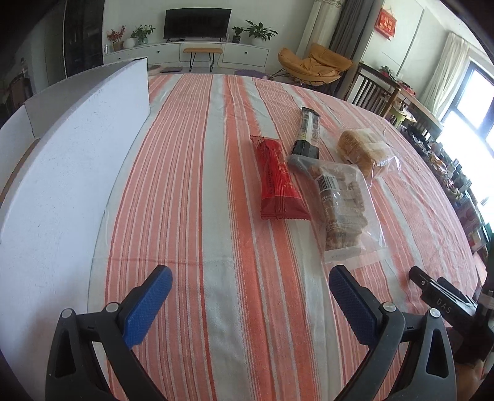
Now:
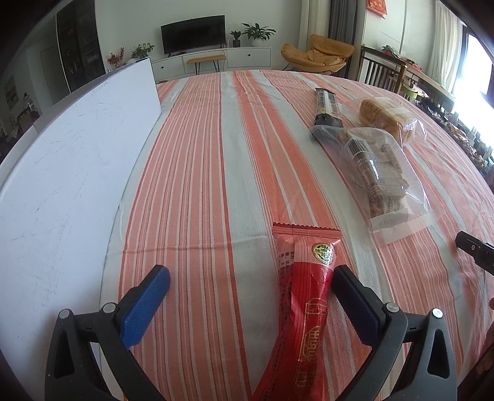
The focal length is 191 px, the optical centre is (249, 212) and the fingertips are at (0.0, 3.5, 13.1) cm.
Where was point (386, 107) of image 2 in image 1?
[365, 141]
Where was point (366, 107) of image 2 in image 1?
[345, 139]
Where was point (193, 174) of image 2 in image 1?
[173, 188]
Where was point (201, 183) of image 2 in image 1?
[180, 199]
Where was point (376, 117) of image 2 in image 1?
[353, 150]
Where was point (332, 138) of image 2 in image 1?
[305, 169]
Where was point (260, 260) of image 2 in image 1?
[225, 278]
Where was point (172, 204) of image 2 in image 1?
[153, 217]
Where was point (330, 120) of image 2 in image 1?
[307, 149]
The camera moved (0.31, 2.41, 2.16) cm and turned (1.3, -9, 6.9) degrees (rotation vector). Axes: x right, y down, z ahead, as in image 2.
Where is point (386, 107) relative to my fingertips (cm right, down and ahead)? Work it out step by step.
In image 1: (365, 141)
Lens distortion: too large to triangulate
Estimated depth ≈ 18.2 cm
Right of the camera ≈ 18.9 cm
Down from the camera ≈ -14.6 cm
Offset = (right, down, depth) - fingertips = (18.9, -14.6, 18.2) - (0.0, 3.5, 13.1) = (18.9, -18.1, 5.1) cm
Between the fingers? no
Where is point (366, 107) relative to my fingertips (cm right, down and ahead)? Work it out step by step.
In image 1: (345, 139)
Lens distortion: too large to triangulate
Estimated depth ≈ 19.9 cm
Right of the camera ≈ 16.3 cm
Down from the camera ≈ -14.6 cm
Offset = (right, down, depth) - fingertips = (16.3, -14.6, 19.9) - (0.0, 3.5, 13.1) = (16.3, -18.1, 6.8) cm
Between the fingers? no
